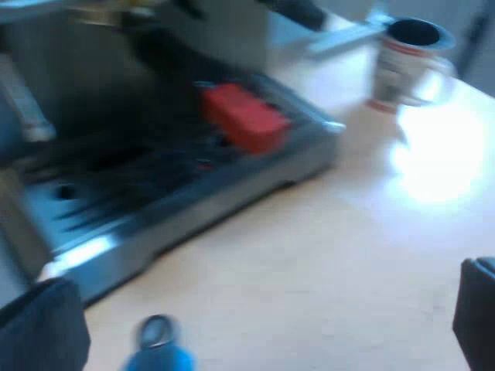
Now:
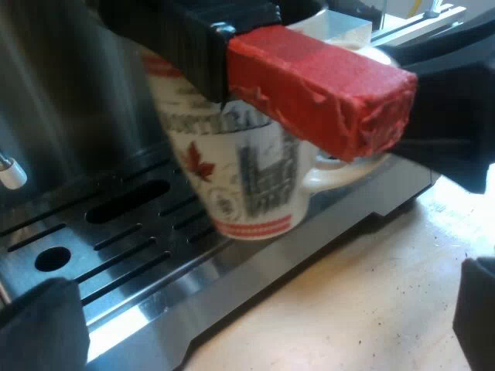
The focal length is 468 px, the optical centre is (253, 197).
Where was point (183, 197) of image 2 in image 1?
[156, 158]
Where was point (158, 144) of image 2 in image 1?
[136, 116]
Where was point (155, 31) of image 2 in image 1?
[159, 73]
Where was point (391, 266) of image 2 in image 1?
[295, 216]
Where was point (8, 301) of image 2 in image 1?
[39, 219]
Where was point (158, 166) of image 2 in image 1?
[136, 133]
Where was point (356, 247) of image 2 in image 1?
[274, 202]
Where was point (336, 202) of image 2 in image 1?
[261, 170]
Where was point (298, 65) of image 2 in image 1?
[232, 110]
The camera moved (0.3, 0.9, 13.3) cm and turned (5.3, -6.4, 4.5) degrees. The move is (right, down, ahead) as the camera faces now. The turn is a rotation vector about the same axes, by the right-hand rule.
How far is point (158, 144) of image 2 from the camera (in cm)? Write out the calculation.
In image 1: (136, 116)
Lens distortion: small
With the camera's turn undone = (136, 116) rotated by (-5.3, 6.4, -4.5) degrees = (187, 168)
Shift in x = 187 - 158 = 29 px
Pixels from centre = 187 - 253 = -66 px
Depth = (focal length · move right - pixels from centre · move ahead) / shift = (468 · 0.3 - (-66) · 13.3) / 29 = (140.4 - (-877.8)) / 29 = 1018.2 / 29 = 35.1 cm
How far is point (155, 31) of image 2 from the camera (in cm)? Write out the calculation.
In image 1: (159, 73)
Lens distortion: small
With the camera's turn undone = (159, 73) rotated by (-5.3, 6.4, -4.5) degrees = (206, 125)
Shift in y = 125 - 31 = 94 px
Pixels from centre = 125 - 197 = -72 px
Depth = (focal length · move down - pixels from centre · move ahead) / shift = (468 · 0.9 - (-72) · 13.3) / 94 = (421.2 - (-957.6)) / 94 = 1378.8 / 94 = 14.7 cm
